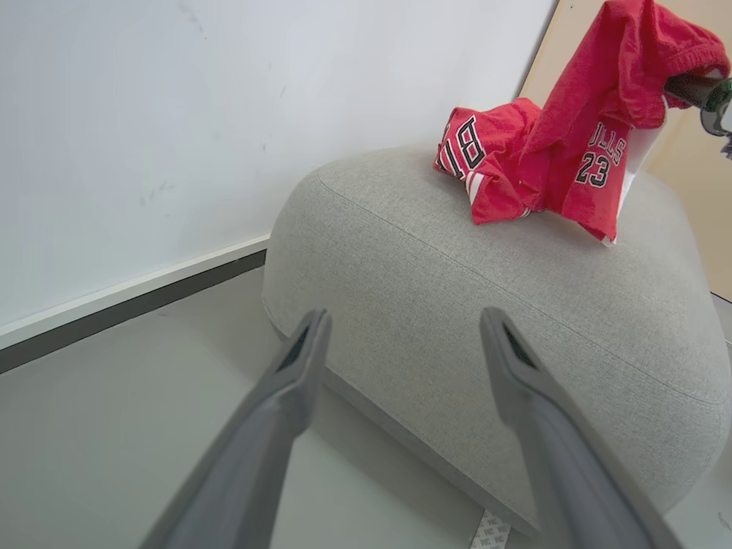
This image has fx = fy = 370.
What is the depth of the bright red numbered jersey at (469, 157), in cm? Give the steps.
Real span ≈ 9.2 cm
Endpoints: (437, 154), (517, 162)
Span in the image = sqrt((517 - 437)^2 + (162 - 154)^2) = 80 px
Distance from the camera = focal length * real span / span in the image = 370 * 9.2 / 80 = 42.5 cm
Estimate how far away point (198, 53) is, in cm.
47.0
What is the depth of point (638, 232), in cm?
49.5
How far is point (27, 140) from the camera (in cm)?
37.0
